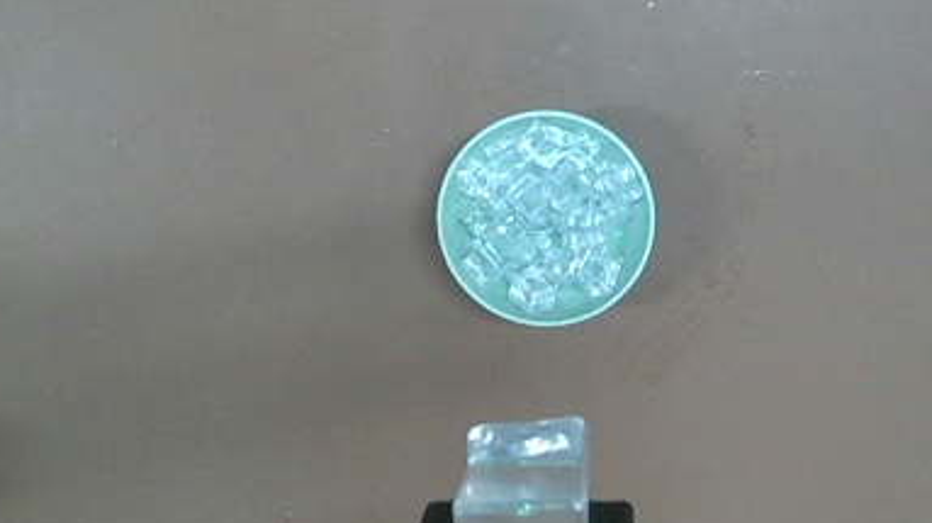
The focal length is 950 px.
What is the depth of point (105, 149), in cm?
62.8
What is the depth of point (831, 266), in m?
0.634
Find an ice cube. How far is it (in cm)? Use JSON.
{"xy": [526, 519], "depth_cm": 14.3}
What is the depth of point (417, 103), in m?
0.621
